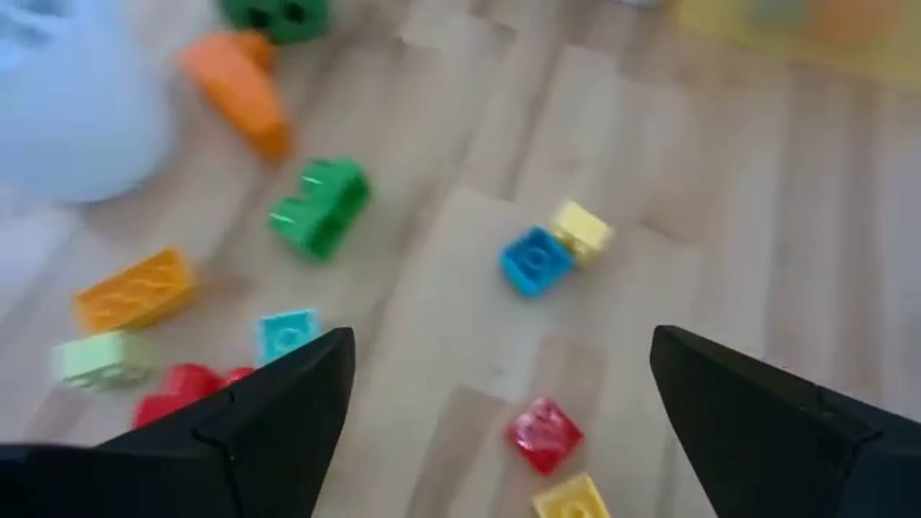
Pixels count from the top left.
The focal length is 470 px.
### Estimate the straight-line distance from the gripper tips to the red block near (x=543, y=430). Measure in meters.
0.167

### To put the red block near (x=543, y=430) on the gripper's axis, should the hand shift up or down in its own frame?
down

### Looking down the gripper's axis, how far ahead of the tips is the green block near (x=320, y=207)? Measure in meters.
0.181

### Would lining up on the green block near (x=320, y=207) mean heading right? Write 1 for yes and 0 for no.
0

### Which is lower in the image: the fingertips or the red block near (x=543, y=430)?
the red block near (x=543, y=430)

